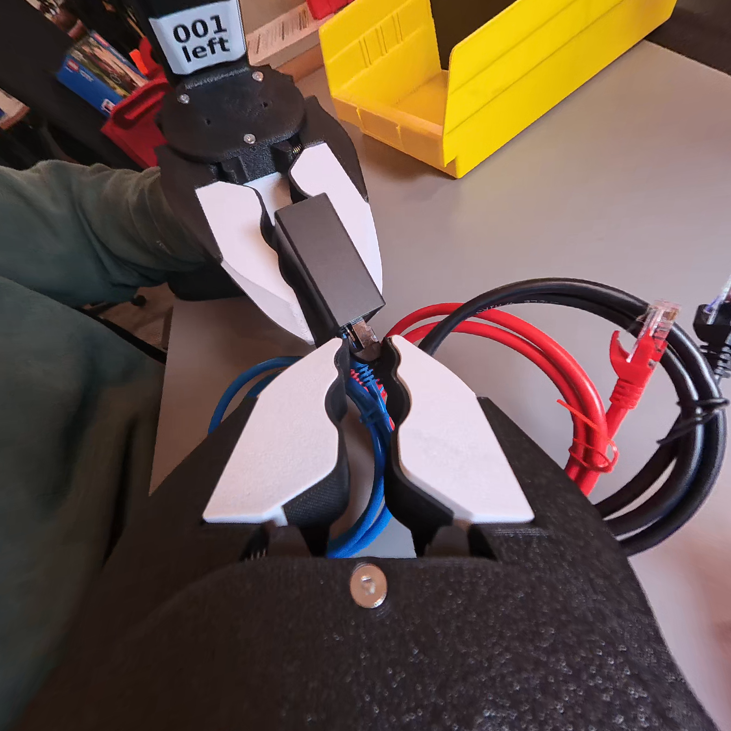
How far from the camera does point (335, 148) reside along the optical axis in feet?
0.542

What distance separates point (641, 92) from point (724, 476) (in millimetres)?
333

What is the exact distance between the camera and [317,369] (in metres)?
0.107

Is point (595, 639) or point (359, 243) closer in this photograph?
point (595, 639)

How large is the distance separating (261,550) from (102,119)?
126.4 centimetres

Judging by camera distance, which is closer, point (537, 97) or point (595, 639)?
point (595, 639)

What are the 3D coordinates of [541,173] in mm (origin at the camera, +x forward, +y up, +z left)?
(275, 167, -154)

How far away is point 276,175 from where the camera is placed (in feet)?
0.587

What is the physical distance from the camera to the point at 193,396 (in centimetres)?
29.0

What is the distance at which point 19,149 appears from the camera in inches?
88.00

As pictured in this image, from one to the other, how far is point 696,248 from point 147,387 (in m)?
0.461

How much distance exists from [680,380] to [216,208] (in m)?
0.203

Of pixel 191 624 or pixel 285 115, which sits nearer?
pixel 191 624

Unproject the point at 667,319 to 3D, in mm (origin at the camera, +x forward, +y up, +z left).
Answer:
(106, 15, -102)

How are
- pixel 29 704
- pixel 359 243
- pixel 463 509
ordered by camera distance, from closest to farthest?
1. pixel 463 509
2. pixel 359 243
3. pixel 29 704

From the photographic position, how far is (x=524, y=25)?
9.01 inches

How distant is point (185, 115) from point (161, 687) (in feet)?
0.701

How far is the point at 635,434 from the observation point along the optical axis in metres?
0.169

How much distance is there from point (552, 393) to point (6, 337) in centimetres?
39.9

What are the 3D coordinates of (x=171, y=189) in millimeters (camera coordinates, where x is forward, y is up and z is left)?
(154, 85, 94)

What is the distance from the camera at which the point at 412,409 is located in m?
0.090

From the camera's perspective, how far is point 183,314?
1.159ft

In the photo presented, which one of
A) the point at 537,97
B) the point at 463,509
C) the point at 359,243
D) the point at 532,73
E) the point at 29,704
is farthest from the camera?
the point at 537,97
